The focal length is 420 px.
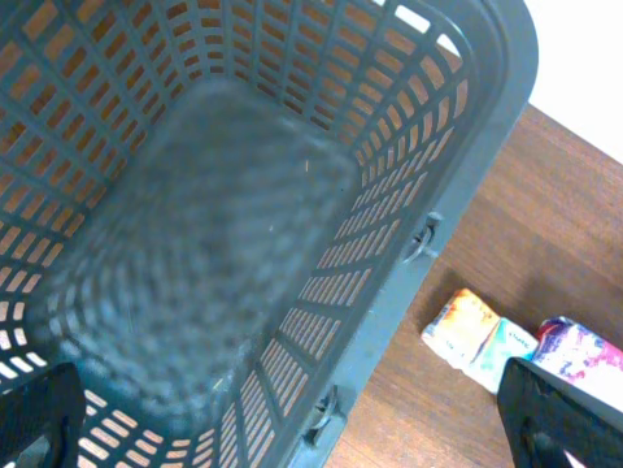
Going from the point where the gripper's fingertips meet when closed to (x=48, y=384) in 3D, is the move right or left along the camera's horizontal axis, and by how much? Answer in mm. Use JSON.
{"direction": "left", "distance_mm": 48}

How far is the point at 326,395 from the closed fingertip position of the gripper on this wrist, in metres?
0.118

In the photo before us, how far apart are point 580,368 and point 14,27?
1.877 feet

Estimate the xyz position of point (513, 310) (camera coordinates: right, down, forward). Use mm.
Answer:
(242, 91, 514)

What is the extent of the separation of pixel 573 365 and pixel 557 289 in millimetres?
104

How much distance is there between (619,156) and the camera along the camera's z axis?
22.30 inches

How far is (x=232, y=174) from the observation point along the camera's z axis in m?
0.481

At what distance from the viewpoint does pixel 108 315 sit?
441 millimetres

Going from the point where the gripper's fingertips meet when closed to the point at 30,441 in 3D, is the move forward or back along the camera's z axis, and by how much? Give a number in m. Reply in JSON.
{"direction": "back", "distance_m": 0.019}

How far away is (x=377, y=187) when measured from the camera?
0.382m

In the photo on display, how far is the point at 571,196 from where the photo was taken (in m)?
0.549

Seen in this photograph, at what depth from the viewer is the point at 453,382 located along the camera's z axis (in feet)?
1.604

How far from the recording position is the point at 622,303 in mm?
530

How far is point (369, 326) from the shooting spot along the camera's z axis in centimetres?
21.2

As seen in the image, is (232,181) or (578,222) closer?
(232,181)

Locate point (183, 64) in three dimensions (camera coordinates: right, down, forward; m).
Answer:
(-0.137, -0.181, 0.445)

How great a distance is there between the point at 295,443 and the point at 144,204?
0.348 meters

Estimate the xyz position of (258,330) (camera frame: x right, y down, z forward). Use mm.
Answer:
(-57, 104, 452)

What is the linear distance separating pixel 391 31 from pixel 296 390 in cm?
27.6

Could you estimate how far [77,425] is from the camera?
9.2 cm

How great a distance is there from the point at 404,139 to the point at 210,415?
1.099 ft

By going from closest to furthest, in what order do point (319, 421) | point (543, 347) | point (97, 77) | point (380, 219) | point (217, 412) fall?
1. point (319, 421)
2. point (380, 219)
3. point (97, 77)
4. point (217, 412)
5. point (543, 347)

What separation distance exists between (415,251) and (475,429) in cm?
36.5

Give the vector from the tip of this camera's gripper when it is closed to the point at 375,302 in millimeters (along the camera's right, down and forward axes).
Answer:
(37, 0, 119)

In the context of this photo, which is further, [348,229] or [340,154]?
[340,154]

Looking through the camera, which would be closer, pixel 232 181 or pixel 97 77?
pixel 97 77

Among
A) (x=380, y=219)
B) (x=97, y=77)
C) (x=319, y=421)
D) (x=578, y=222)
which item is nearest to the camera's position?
(x=319, y=421)
